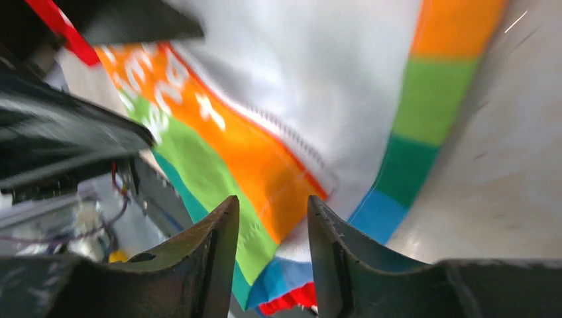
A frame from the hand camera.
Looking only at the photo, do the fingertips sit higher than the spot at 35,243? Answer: Yes.
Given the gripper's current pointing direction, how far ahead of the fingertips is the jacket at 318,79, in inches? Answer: 1.4 in forward.
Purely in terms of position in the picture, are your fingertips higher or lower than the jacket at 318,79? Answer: Lower.
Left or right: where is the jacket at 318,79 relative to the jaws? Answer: Right.
